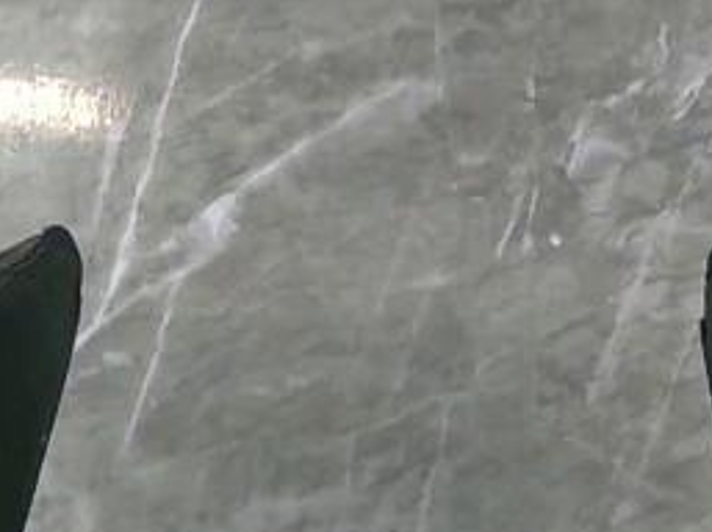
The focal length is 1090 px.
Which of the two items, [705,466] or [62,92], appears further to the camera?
[705,466]

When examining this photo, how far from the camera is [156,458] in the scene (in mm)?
370

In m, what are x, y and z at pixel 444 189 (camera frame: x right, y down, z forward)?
(0.032, -0.027, 0.386)

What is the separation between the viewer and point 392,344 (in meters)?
0.384

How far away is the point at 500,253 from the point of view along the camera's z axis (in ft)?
1.282

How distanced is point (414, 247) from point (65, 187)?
0.392 ft

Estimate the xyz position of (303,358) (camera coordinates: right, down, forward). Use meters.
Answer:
(-0.017, 0.031, 0.379)

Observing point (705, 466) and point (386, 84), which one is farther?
point (705, 466)

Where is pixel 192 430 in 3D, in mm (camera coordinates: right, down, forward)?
(-53, 54, 372)

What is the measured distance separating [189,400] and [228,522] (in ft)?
0.140

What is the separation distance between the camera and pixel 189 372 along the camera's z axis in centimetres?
37.1

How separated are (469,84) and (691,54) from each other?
0.296 ft

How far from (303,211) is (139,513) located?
11.2 centimetres

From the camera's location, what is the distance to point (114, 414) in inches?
14.46

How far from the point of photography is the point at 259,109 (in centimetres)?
37.2

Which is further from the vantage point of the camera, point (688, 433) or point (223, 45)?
point (688, 433)

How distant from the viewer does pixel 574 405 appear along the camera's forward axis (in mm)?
398

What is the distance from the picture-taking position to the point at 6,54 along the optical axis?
356 mm

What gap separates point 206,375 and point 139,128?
0.085m

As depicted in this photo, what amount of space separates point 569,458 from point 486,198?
9.9 cm

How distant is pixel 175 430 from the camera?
1.218ft
